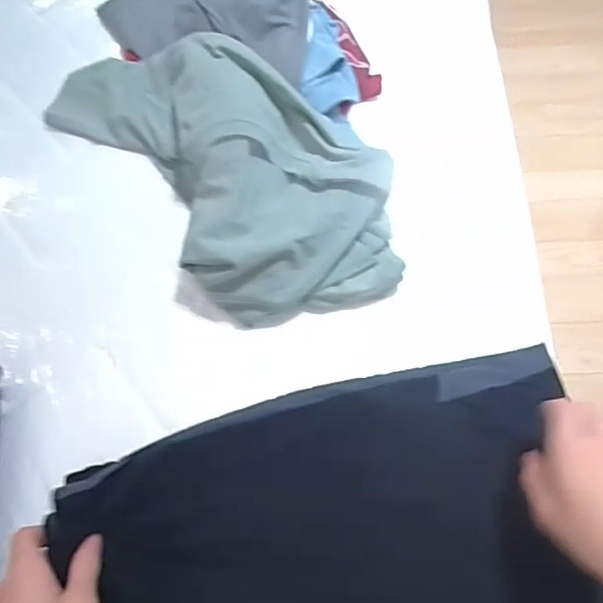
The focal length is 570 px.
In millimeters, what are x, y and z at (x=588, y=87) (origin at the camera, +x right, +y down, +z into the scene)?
(655, -489, 1292)

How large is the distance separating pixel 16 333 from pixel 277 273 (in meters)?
0.271

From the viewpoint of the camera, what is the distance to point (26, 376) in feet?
1.797

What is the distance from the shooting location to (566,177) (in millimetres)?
1246

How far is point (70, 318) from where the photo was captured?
0.571m

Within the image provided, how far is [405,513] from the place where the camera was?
45.9cm

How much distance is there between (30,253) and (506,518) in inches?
20.94

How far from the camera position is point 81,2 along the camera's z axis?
29.59 inches

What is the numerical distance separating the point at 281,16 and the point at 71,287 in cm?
37.7

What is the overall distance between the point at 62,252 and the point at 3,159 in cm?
16.6

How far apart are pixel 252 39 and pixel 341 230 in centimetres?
25.3

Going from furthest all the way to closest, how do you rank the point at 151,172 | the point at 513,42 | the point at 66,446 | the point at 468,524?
the point at 513,42 > the point at 151,172 > the point at 66,446 > the point at 468,524

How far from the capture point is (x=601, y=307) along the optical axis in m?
1.151

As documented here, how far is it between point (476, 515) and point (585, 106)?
3.783ft

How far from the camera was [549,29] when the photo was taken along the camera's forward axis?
128.3 centimetres

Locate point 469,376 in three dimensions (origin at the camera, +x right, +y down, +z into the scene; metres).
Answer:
(0.155, 0.069, 0.521)

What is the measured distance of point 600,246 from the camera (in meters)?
1.141

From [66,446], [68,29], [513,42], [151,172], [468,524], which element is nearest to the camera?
[468,524]

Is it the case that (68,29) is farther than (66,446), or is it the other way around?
(68,29)

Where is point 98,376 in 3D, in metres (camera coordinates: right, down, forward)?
(-0.198, 0.073, 0.553)

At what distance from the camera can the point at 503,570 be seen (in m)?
0.437

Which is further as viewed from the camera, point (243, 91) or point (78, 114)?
point (78, 114)

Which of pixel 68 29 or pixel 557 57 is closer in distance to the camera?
pixel 68 29
